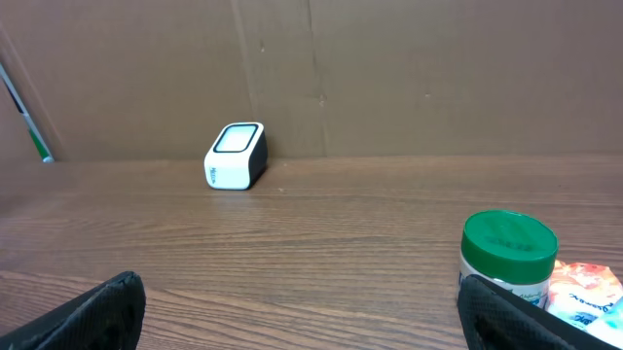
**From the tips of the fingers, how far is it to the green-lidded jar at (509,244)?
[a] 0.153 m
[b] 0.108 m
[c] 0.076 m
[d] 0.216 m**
d

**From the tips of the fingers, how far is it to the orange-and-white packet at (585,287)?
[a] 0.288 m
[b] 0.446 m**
a

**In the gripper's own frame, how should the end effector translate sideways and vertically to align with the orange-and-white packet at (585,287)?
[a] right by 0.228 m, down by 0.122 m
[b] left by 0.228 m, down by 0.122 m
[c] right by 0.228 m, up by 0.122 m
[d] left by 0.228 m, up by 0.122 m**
a

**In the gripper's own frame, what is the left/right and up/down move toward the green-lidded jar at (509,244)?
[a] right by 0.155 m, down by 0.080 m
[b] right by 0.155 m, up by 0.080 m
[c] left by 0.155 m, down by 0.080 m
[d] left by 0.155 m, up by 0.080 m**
a

